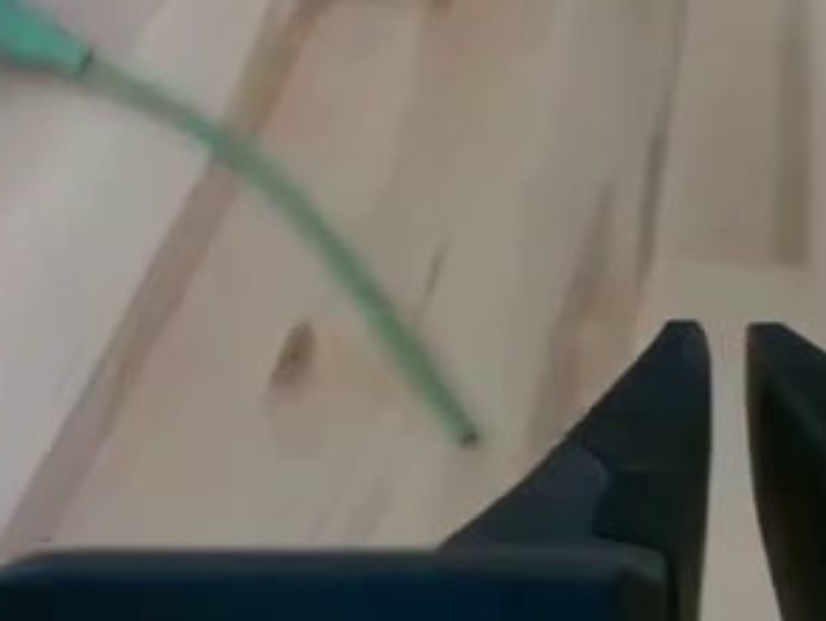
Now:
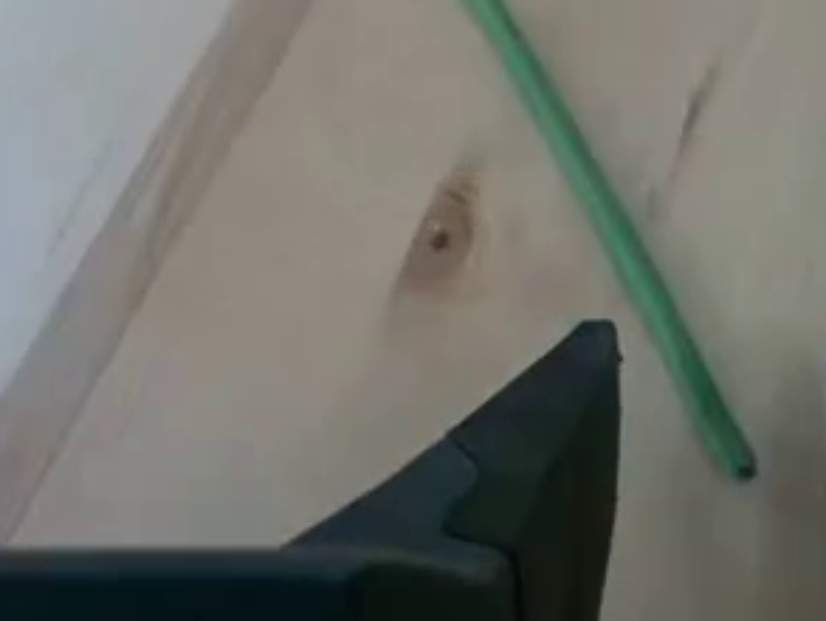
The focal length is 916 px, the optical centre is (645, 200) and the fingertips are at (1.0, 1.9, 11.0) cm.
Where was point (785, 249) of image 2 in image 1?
[488, 332]
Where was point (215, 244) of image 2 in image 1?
[158, 381]
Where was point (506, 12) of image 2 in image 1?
[325, 230]
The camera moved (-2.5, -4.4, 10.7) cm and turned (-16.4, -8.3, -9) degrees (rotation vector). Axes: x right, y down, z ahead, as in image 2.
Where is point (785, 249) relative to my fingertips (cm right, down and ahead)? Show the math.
Match in image 1: (488, 332)
Lens distortion: small
With the camera's turn undone = (488, 332) rotated by (16.4, 8.3, 9) degrees = (624, 53)
Parallax in y = 53 - 249 = -196 px
Pixels from centre = 53 - 200 = -147 px
Depth = (focal length * move down - pixels from centre * move ahead) / parallax = (916 * (-4.4) - (-147) * 10.7) / (-196) = (-4030.4 - (-1572.9)) / (-196) = -2457.5 / (-196) = 12.5 cm
Right of the camera = (x - centre x) * depth / focal length = (785 - 645) * 12.5 / 916 = 1.9 cm
Down from the camera = (y - centre y) * depth / focal length = (249 - 200) * 12.5 / 916 = 0.7 cm
Offset = (right, down, depth) - fingertips = (1.9, 0.7, 12.5) - (1.0, 1.9, 11.0) = (0.9, -1.2, 1.5) cm
Would closing now pinch that exact spot? no
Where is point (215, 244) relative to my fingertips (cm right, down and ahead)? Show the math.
Match in image 1: (158, 381)
Lens distortion: small
With the camera's turn undone = (158, 381) rotated by (16.4, 8.3, 9) degrees = (318, 51)
Parallax in y = 51 - 244 = -193 px
Pixels from centre = 51 - 200 = -149 px
Depth = (focal length * move down - pixels from centre * move ahead) / parallax = (916 * (-4.4) - (-149) * 10.7) / (-193) = (-4030.4 - (-1594.3)) / (-193) = -2436.1 / (-193) = 12.6 cm
Right of the camera = (x - centre x) * depth / focal length = (215 - 645) * 12.6 / 916 = -5.9 cm
Down from the camera = (y - centre y) * depth / focal length = (244 - 200) * 12.6 / 916 = 0.6 cm
Offset = (right, down, depth) - fingertips = (-5.9, 0.6, 12.6) - (1.0, 1.9, 11.0) = (-6.9, -1.3, 1.6) cm
Would closing now pinch that exact spot? no
